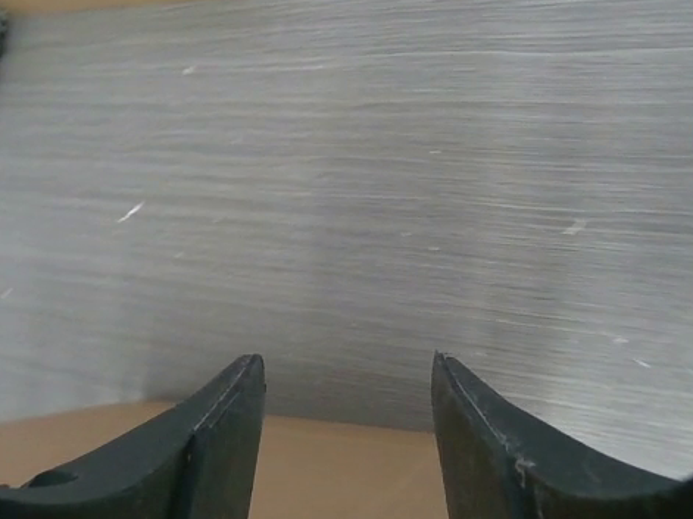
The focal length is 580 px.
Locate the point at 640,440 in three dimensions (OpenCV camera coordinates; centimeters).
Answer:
(17.3, 10.6, 32.9)

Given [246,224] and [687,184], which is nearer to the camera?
[687,184]

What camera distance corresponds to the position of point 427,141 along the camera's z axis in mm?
390

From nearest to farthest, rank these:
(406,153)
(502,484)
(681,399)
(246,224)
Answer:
(502,484) → (681,399) → (406,153) → (246,224)

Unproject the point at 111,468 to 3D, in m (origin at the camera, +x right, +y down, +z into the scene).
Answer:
(-0.032, 0.028, 0.076)

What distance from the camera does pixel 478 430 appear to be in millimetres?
91

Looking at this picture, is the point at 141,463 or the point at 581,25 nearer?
the point at 141,463

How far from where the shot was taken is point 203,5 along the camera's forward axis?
1.527ft

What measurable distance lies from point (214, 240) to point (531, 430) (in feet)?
1.254

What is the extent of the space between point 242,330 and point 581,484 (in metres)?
0.385

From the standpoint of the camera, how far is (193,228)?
45.5 cm

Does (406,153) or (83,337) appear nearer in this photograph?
(406,153)

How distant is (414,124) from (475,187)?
61 mm

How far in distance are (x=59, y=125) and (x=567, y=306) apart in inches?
17.56

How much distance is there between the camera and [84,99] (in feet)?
1.660

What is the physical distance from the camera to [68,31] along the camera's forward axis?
0.518 meters

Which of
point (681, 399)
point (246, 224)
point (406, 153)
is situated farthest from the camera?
point (246, 224)

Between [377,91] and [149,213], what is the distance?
0.684 ft

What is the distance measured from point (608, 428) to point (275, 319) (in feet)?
0.762

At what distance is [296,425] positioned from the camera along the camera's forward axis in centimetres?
39.8

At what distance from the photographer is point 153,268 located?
46.7cm

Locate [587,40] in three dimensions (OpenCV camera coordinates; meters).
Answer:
(0.147, -0.133, 0.357)

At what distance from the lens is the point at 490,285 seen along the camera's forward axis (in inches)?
14.50
